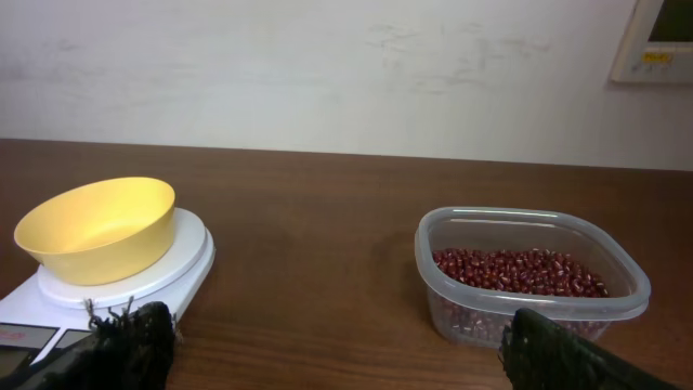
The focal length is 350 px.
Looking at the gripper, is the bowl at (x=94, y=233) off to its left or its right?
left
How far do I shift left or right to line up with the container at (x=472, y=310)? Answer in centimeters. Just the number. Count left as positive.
-9.2
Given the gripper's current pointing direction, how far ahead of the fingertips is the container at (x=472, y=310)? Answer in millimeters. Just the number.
122
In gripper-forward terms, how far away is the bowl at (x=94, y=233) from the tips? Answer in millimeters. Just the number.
222
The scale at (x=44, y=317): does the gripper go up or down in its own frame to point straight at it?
down
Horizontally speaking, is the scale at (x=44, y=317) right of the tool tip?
No
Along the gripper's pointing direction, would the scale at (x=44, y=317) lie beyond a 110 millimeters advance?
Yes
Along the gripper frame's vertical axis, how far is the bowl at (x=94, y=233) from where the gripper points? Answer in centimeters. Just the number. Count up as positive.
-10.6
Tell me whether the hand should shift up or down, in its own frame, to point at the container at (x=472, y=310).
down
